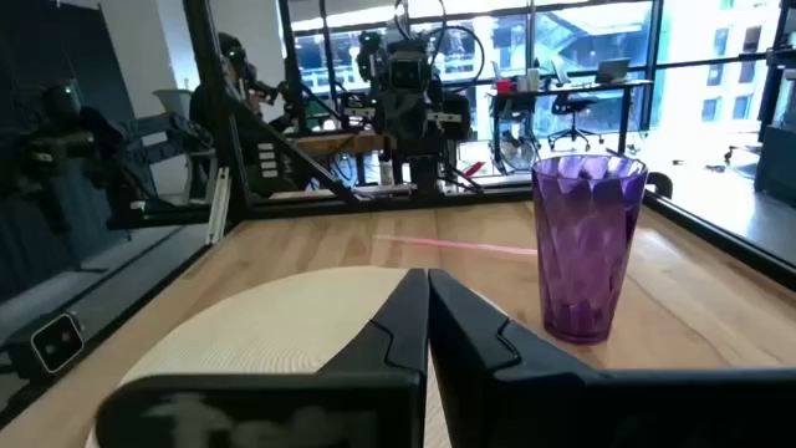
<question>How long is the cup at [587, 186]? Roughly is fine.</question>
<answer>It's about 17 centimeters long.</answer>
<question>Give the depth of the cup at [587, 186] relative to the camera. Roughly is fine.</question>
<answer>The camera is 30 centimeters from the cup at [587, 186].</answer>
